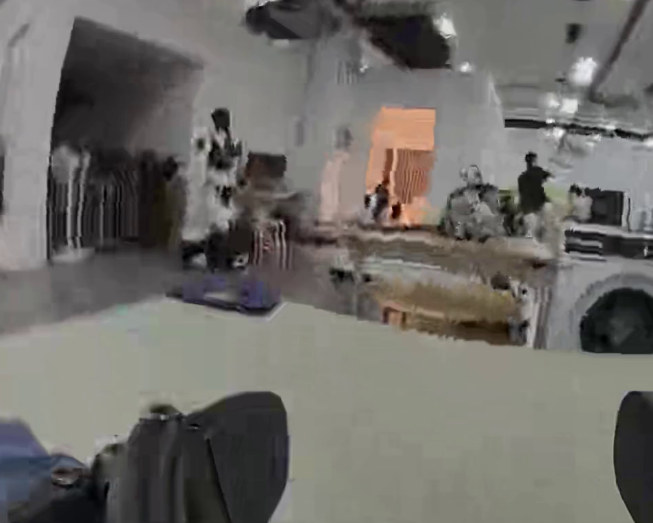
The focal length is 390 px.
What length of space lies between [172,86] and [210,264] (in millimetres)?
2811

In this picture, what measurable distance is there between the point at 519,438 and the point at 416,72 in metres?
6.64

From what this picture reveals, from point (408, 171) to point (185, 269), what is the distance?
160.91 inches

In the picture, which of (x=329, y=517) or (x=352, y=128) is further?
(x=352, y=128)

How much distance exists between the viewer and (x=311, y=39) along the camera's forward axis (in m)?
5.94

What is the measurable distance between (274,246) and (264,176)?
130.7 cm

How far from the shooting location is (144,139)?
5.17 m

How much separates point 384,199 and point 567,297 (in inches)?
101.39

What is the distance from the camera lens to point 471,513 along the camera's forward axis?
1.199 feet

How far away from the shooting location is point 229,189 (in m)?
3.84

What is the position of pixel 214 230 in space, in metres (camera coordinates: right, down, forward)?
(-1.095, -0.271, 3.767)

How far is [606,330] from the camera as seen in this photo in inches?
47.76

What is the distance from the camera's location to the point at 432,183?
614.7cm

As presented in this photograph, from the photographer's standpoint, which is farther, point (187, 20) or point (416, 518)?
point (187, 20)

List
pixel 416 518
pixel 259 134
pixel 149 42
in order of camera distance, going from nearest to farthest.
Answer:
pixel 416 518, pixel 149 42, pixel 259 134

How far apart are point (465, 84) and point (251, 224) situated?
162.47 inches

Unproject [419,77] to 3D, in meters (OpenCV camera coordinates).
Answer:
(1.453, -3.132, 6.014)

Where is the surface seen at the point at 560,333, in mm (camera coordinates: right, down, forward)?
(839, 291, 1243)

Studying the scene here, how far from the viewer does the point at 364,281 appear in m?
1.88

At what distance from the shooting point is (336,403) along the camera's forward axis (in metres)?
0.61

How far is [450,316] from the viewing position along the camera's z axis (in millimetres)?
1527

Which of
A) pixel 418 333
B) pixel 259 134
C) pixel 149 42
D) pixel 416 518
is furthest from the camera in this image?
pixel 259 134

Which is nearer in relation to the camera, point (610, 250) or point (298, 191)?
point (610, 250)
